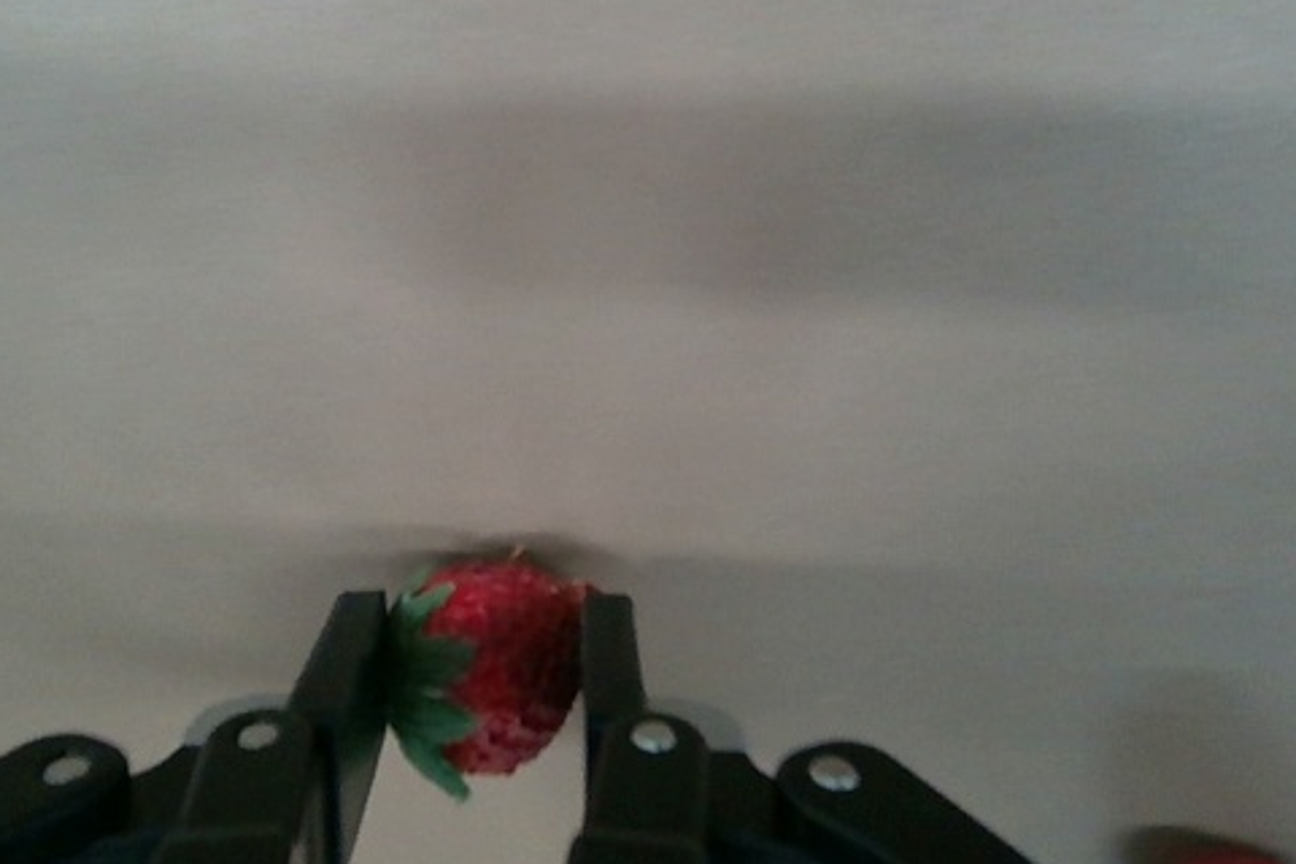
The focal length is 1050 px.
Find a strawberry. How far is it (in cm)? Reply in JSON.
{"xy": [487, 630], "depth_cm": 15.2}
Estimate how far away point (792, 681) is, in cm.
17.4
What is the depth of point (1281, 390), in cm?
15.9
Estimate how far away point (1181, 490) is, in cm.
16.4
